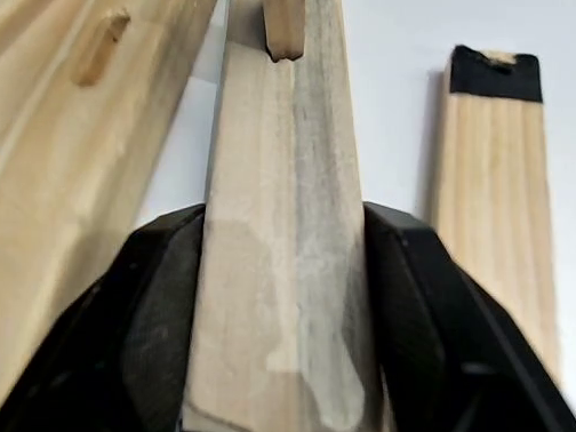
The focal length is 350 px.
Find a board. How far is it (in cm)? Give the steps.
Pixel: (492, 222)
Endpoints: (432, 218), (548, 210)
Apparent size = √((548 - 432)² + (218 - 210)²) = 116 px
Actual size ≈ 3.0 cm
Depth = focal length × actual size / apparent size = 350 × 3.0 / 116 = 9.1 cm
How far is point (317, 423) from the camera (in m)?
0.069
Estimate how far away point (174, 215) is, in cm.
8.7
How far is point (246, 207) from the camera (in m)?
0.091
